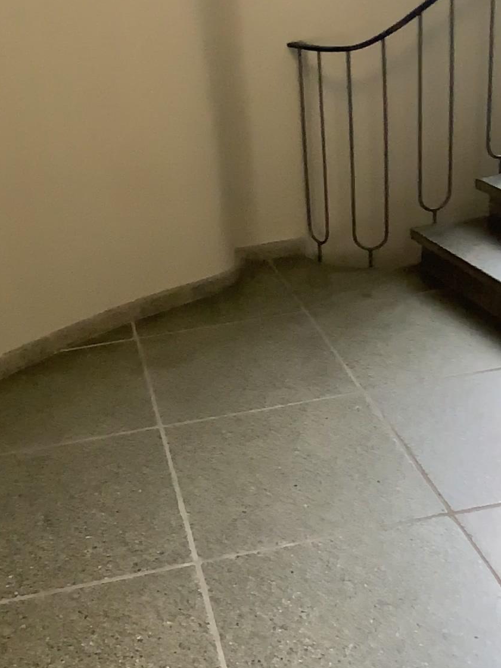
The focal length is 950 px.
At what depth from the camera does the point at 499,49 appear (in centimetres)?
428

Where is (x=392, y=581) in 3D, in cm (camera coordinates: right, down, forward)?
(34, 59, 223)

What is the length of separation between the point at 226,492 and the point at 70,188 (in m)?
1.44

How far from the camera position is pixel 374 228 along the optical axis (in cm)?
439

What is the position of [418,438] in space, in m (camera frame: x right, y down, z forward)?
(0.50, 0.31, 2.81)

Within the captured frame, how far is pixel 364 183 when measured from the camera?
433 centimetres

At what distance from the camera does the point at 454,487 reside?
8.41 ft

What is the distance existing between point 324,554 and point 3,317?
1650 millimetres

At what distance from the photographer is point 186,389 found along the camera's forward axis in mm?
3229

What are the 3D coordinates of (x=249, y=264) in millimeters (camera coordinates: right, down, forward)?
(-7, -311, 4278)

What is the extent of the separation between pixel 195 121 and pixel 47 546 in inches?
75.8

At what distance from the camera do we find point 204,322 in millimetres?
3755

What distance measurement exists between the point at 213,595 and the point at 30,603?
444mm

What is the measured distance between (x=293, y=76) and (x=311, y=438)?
1.86 m

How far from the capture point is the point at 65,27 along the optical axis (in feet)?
11.0

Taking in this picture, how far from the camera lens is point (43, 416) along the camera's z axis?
3136mm

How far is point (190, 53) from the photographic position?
3677mm
